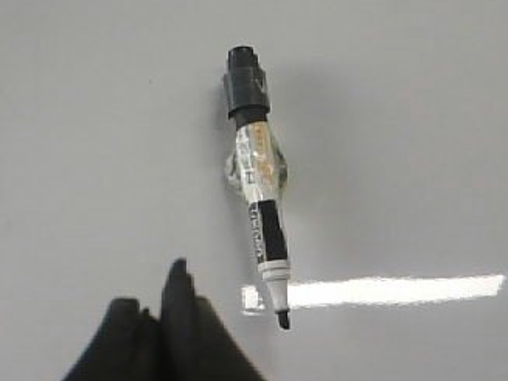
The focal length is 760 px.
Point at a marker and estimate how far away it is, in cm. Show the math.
Position in the image: (255, 184)
Opposite edges: (252, 48), (261, 278)
Size in the image = sqrt((261 - 252)^2 + (278 - 48)^2) = 230 px
Physical size ≈ 11.2 cm
Distance from the camera = focal length * physical size / size in the image = 760 * 11.2 / 230 = 37.0 cm
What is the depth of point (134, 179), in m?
0.385
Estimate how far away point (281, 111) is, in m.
0.389
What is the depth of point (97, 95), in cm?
39.7
